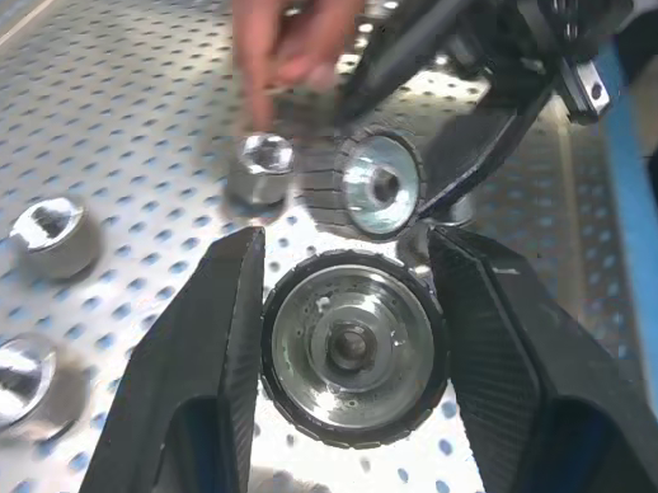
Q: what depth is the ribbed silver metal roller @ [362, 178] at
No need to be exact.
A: 6 in
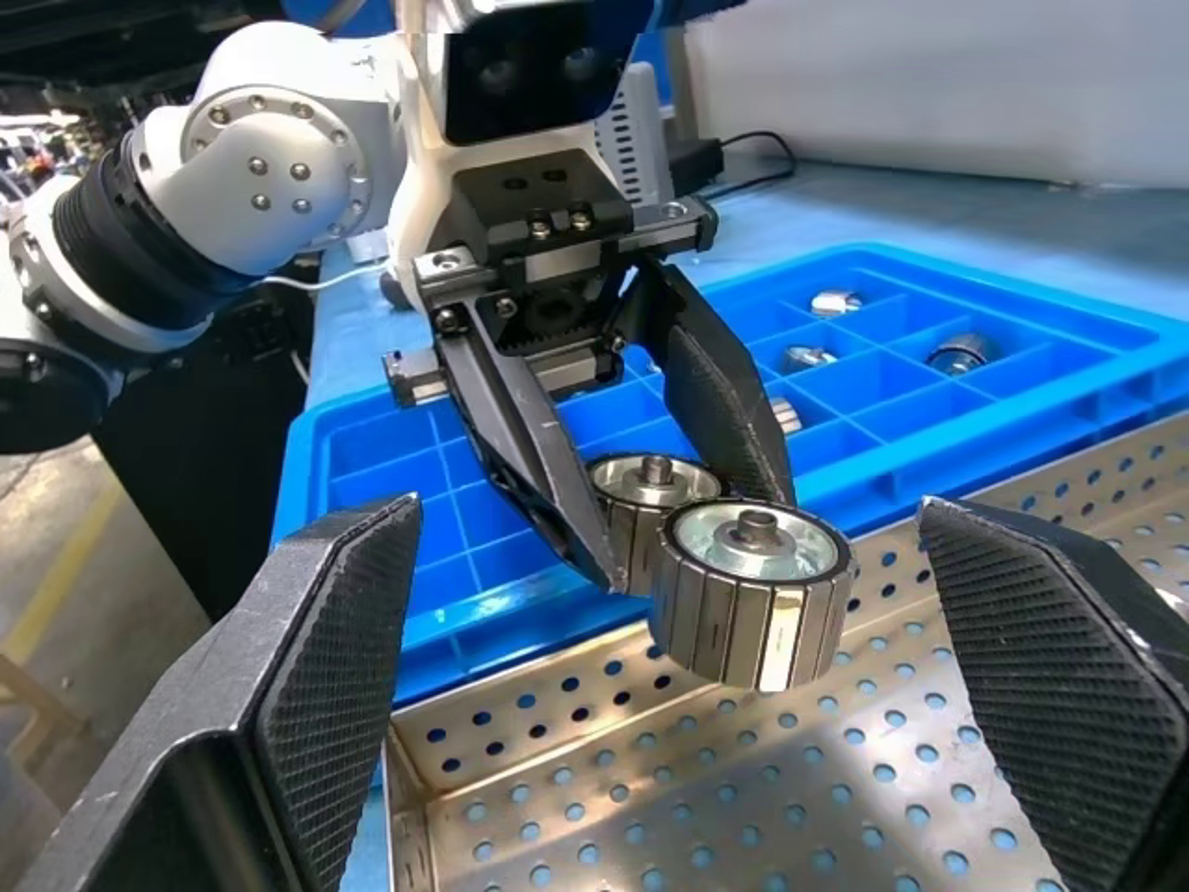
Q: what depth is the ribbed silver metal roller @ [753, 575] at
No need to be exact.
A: 5 in
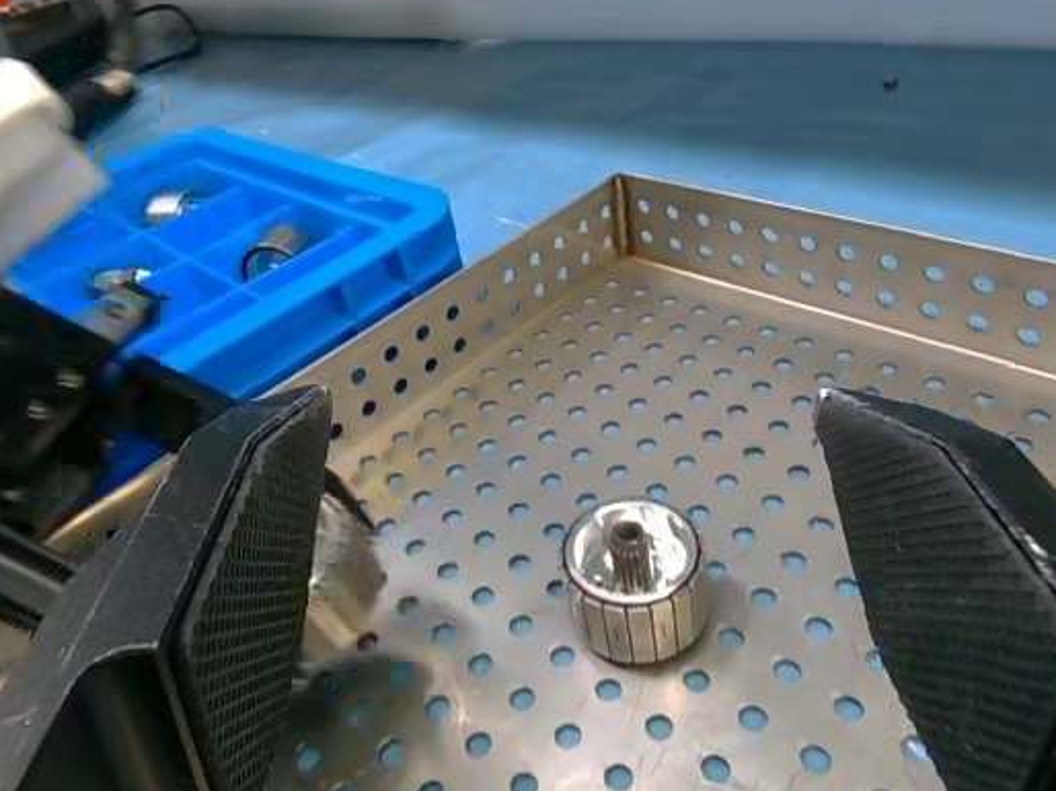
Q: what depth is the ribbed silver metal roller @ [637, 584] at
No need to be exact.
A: 7 in
